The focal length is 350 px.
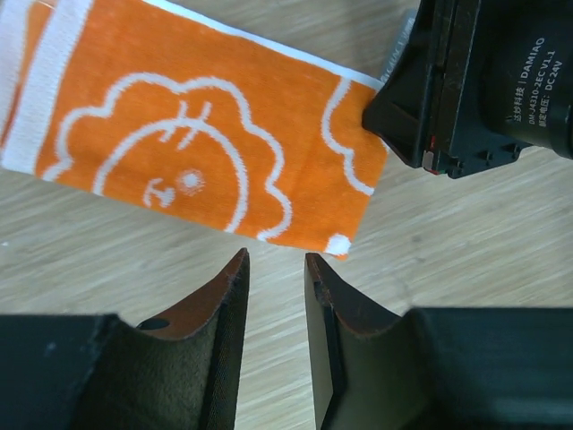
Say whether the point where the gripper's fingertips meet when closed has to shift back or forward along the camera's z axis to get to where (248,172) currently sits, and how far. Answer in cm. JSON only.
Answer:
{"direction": "forward", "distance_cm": 9.5}

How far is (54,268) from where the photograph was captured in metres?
0.250

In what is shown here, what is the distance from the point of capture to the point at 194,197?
243mm

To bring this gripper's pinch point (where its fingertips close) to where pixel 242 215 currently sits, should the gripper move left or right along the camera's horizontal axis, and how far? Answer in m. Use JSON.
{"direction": "left", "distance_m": 0.029}

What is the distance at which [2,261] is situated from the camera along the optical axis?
24.4 cm

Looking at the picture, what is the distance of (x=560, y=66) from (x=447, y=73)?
0.040 metres

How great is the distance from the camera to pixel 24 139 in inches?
8.70

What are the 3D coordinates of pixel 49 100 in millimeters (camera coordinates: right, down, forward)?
(-149, -73, 218)

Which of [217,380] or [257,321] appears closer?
[217,380]

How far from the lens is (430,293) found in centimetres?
29.9

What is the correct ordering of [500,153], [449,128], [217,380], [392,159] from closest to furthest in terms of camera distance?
1. [217,380]
2. [449,128]
3. [500,153]
4. [392,159]

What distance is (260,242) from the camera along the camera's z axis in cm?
26.8

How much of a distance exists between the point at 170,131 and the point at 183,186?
38 mm

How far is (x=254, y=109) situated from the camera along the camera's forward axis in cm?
23.7

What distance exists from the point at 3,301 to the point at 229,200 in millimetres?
179

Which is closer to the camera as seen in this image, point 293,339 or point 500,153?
point 500,153

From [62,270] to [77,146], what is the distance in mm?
92

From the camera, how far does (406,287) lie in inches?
11.59

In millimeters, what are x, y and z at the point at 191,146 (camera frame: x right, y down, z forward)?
(-65, -47, 236)

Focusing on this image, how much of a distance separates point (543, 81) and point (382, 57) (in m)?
0.146

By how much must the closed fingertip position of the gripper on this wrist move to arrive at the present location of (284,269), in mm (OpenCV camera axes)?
(1, 23, 126)

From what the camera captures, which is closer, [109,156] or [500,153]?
[500,153]

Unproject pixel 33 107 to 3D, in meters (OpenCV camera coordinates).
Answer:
(-0.159, -0.069, 0.218)

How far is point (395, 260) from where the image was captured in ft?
0.943

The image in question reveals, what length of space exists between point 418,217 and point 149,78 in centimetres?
22.1

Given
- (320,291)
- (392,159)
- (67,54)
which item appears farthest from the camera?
(392,159)

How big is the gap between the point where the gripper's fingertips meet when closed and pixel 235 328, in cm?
5.7
